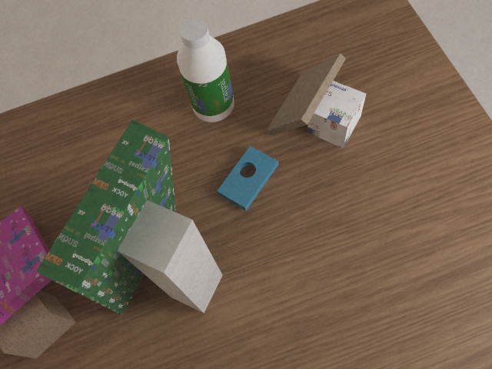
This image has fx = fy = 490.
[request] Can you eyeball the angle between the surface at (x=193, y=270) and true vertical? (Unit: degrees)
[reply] approx. 0°
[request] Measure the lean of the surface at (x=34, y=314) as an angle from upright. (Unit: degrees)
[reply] approx. 90°
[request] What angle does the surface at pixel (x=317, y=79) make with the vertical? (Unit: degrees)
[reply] approx. 37°
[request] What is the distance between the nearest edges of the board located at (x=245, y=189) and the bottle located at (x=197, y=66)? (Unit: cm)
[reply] approx. 6 cm
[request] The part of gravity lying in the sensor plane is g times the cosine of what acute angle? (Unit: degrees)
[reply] approx. 66°
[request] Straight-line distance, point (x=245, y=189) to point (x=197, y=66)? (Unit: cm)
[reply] approx. 15 cm
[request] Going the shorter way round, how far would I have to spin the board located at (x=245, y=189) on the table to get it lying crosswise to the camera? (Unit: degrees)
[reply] approx. 56°
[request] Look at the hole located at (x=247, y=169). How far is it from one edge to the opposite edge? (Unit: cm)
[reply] approx. 2 cm
